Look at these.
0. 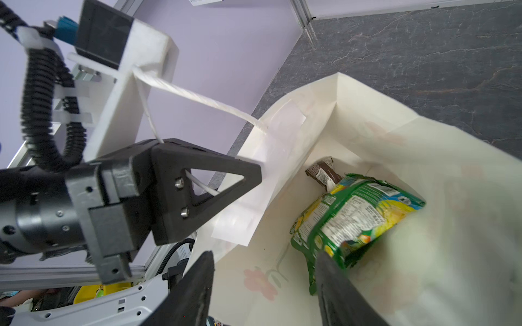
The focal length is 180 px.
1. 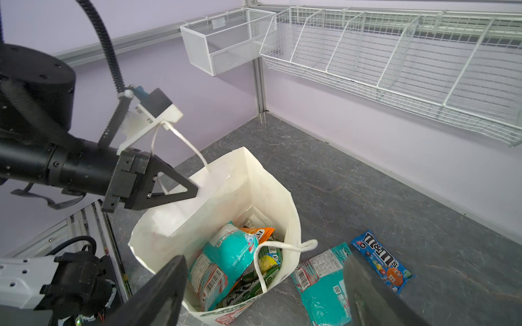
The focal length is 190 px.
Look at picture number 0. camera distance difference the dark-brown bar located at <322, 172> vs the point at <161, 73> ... 23.4 cm
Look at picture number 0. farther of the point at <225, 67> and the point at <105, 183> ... The point at <225, 67>
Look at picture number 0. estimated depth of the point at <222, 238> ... 16.7 cm
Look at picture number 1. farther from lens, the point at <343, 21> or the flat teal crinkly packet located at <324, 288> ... The point at <343, 21>
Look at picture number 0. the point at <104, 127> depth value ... 10.5 cm
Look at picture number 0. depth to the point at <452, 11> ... 37.2 cm
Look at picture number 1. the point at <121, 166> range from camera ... 21.7 cm
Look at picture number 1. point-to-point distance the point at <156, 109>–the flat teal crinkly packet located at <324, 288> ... 42.2 cm
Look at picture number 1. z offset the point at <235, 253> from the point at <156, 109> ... 7.4 cm
